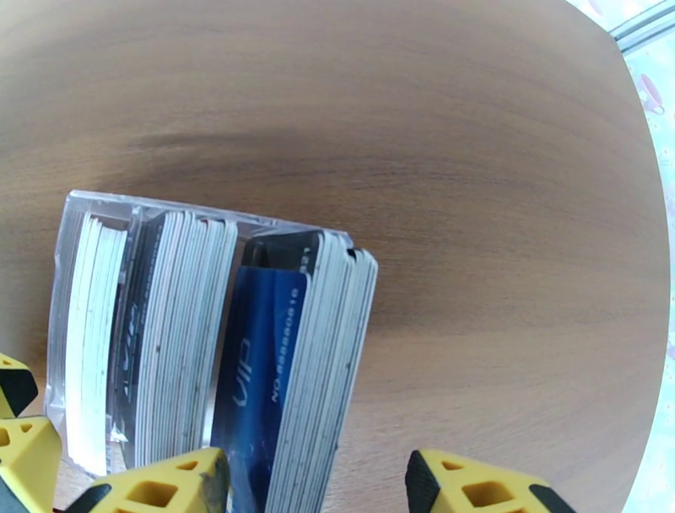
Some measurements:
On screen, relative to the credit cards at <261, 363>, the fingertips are lower.
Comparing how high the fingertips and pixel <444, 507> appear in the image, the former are higher.
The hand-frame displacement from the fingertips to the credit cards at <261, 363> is 2.1 centimeters to the left, 2.2 centimeters up and 1.4 centimeters forward.
